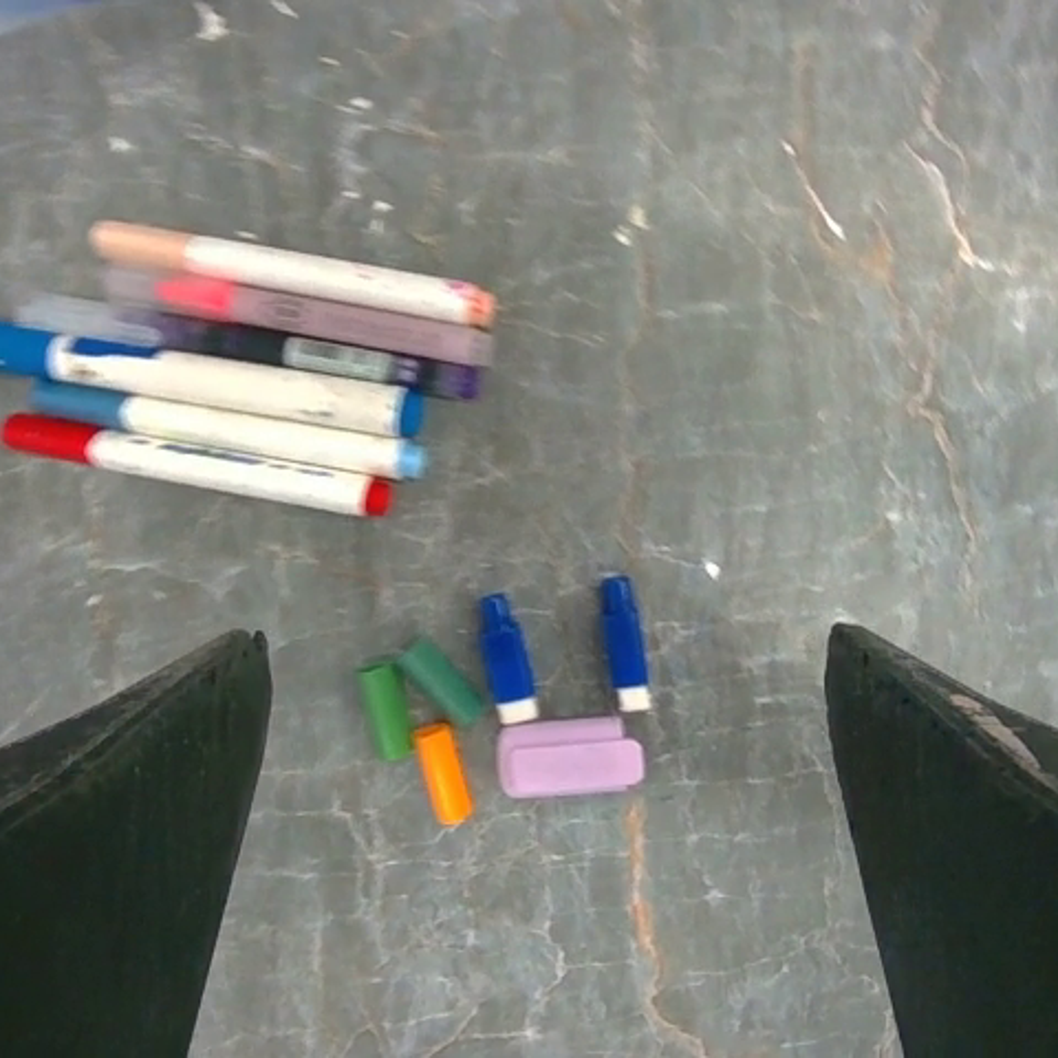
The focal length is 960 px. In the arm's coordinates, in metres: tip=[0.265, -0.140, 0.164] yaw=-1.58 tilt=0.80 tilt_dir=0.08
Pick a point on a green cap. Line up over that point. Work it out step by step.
Green cap: pixel (428, 666)
Spot straight below the gripper: (590, 548)
Offset right in the image ≈ -0.051 m
Offset up in the image ≈ -0.036 m
Image right, in the arm's axes = (cos(yaw), sin(yaw)) = (cos(-1.58), sin(-1.58)) = (-0.009, -1.000)
Image up, in the arm's axes = (-sin(yaw), cos(yaw)) = (1.000, -0.009)
Move = offset right × image right + offset up × image up = -0.051 × (-0.009, -1.000) + (-0.036) × (1.000, -0.009) = (-0.036, 0.051) m
New position = tip + move = (0.265, -0.140) + (-0.036, 0.051) = (0.229, -0.089) m
Length of the move = √((-0.036)² + 0.051²) = 0.062 m
Lined up before the move (within 0.02 m)? 0.062 ≥ 0.02, so no
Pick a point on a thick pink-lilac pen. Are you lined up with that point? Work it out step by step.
Thick pink-lilac pen: pixel (195, 296)
Spot straight below the gripper: (590, 548)
Offset right in the image ≈ -0.119 m
Offset up in the image ≈ 0.078 m
Image right, in the arm's axes = (cos(yaw), sin(yaw)) = (cos(-1.58), sin(-1.58)) = (-0.009, -1.000)
Image up, in the arm's axes = (-sin(yaw), cos(yaw)) = (1.000, -0.009)
Move = offset right × image right + offset up × image up = -0.119 × (-0.009, -1.000) + 0.078 × (1.000, -0.009) = (0.079, 0.118) m
New position = tip + move = (0.265, -0.140) + (0.079, 0.118) = (0.344, -0.022) m
Length of the move = √(0.079² + 0.118²) = 0.142 m
Lined up (within 0.02 m)? 0.142 ≥ 0.02, so no
